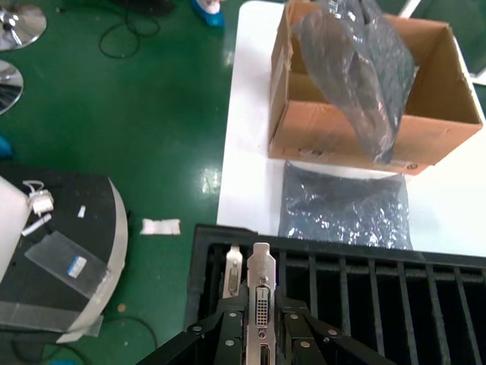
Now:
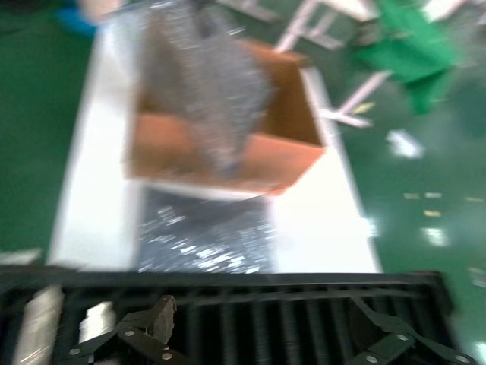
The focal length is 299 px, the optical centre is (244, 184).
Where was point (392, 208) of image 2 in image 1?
out of view
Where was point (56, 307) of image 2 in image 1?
[243, 260]
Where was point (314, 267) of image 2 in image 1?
[457, 251]
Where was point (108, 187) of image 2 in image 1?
[256, 166]
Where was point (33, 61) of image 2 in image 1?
[171, 57]
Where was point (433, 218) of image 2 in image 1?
out of view
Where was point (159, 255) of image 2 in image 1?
[304, 227]
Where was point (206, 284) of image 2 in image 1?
[357, 254]
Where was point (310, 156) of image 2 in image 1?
[463, 135]
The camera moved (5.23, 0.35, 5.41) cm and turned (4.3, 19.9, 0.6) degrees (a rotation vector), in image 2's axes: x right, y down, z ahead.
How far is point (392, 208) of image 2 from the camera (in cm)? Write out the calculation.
Same point in image 1: out of view, so can't triangulate
Depth ≈ 190.3 cm
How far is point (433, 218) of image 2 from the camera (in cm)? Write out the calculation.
Same point in image 1: out of view, so can't triangulate
Depth ≈ 204.0 cm
